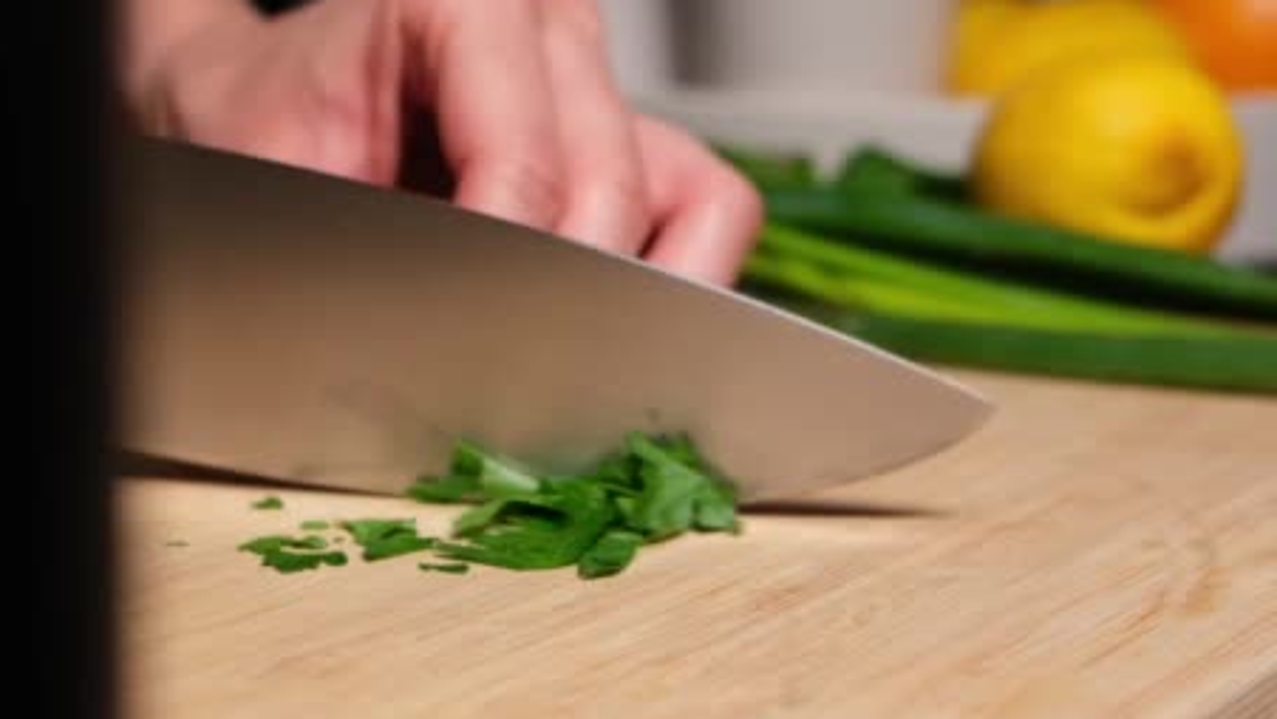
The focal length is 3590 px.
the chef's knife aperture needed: 0.040 m
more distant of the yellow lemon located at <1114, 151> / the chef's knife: The yellow lemon
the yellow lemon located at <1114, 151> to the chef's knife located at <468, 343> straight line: 0.242 m
